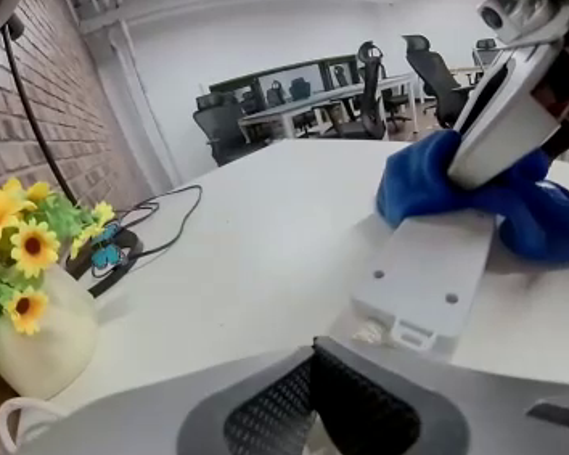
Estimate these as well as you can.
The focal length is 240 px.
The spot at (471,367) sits nine centimetres from the camera.
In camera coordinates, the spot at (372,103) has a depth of one hundred seventy-two centimetres.
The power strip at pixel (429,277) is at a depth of ten centimetres.
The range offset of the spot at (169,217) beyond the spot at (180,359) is twenty-six centimetres.
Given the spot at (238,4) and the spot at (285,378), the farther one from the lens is the spot at (238,4).
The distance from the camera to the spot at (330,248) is twenty centimetres.
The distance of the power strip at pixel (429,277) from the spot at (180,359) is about sixteen centimetres.
